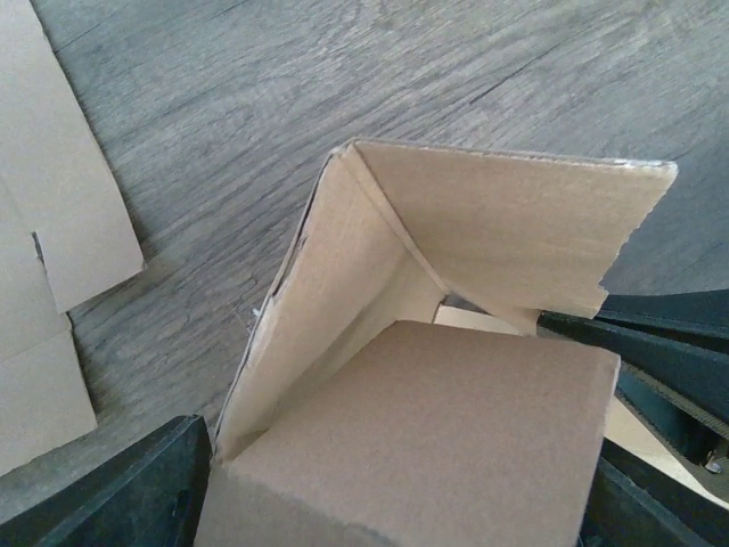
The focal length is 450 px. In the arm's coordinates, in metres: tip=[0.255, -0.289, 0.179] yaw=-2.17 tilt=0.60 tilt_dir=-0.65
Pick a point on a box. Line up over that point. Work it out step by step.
Box: at (378, 426)
Spot straight below the gripper: (371, 440)
Offset right in the image ≈ 0.001 m
Offset up in the image ≈ 0.004 m
Image right, in the arm's axes = (cos(yaw), sin(yaw)) = (cos(-2.17), sin(-2.17)) = (-0.564, -0.826)
Image up, in the arm's axes = (-sin(yaw), cos(yaw)) = (0.826, -0.564)
Move = offset right × image right + offset up × image up = 0.001 × (-0.564, -0.826) + 0.004 × (0.826, -0.564) = (0.003, -0.003) m
New position = tip + move = (0.255, -0.289) + (0.003, -0.003) = (0.258, -0.292) m
Distance to move = √(0.003² + (-0.003)²) = 0.004 m
Lined up before the move (within 0.02 m)? 0.004 < 0.02, so yes
